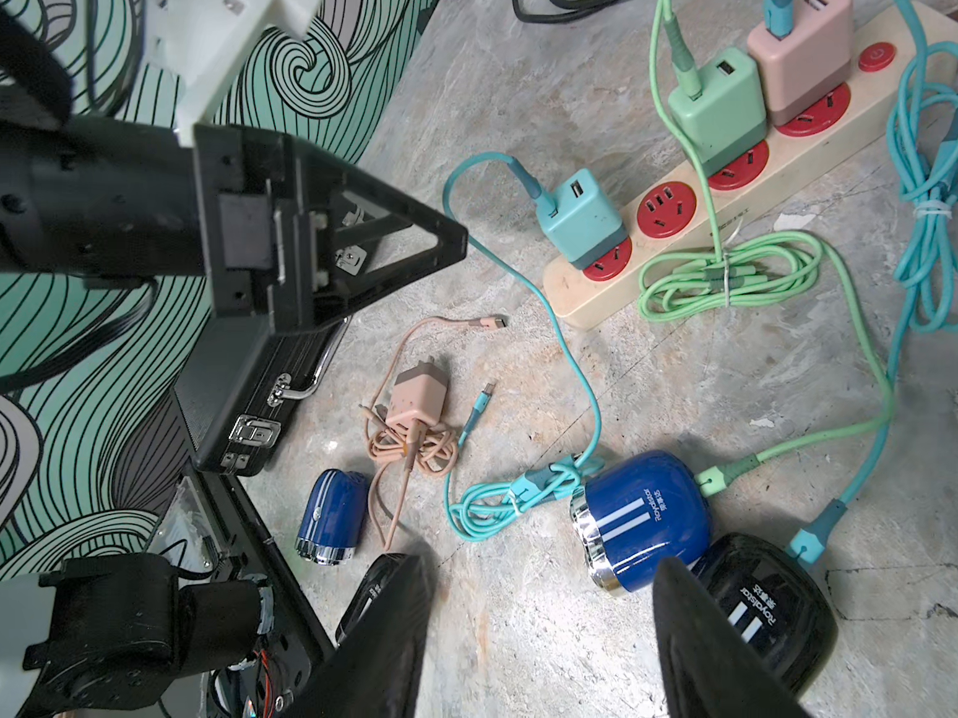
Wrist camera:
1. After rotating the image 180 degrees, would the black shaver at 759,613 be shown lower than the teal charger at 578,217?
no
2. In this photo, which way should my eyes move to go from the power strip to the pink charger at 797,40, left or right?
right
3. Seen from the wrist camera, if a straight sideways move brings the gripper against the black shaver at 759,613, which side of the black shaver at 759,613, left or right, gets touched?
left
4. Would a robot be mistaken if it reported that the power strip appears left of the black shaver at 759,613 in the camera image?
no
5. If detections are sorted by top-left-origin y in ascending order, which comes first, the pink charger at 797,40 or the black shaver at 759,613?
the pink charger
